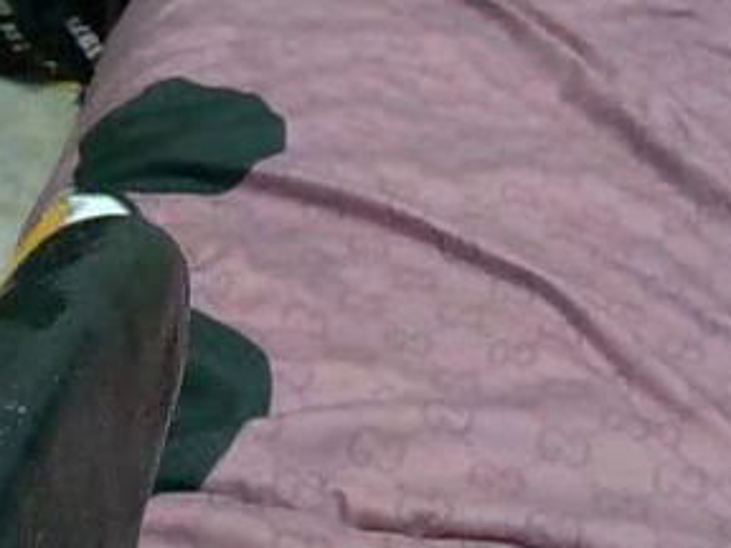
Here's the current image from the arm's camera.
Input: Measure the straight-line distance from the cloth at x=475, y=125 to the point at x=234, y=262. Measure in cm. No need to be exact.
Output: ~15 centimetres.
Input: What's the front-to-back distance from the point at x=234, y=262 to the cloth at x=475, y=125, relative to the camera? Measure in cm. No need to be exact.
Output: ~10 centimetres.
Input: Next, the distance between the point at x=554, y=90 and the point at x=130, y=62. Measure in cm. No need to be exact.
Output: ~21 centimetres.
